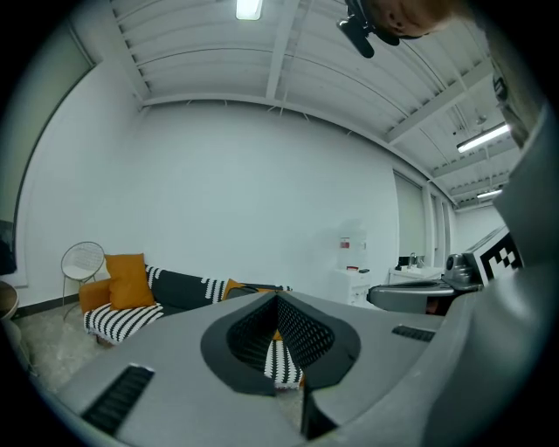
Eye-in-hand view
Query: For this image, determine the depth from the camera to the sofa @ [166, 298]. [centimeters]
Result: That's 86.9 centimeters.
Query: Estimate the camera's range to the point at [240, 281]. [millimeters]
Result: About 1132 millimeters.
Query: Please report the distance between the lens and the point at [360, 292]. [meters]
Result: The point at [360, 292] sits about 1.023 meters away.
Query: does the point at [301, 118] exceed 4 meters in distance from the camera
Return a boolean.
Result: False
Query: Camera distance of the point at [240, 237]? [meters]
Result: It's 1.191 meters away.
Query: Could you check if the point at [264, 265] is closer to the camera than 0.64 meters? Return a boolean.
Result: False
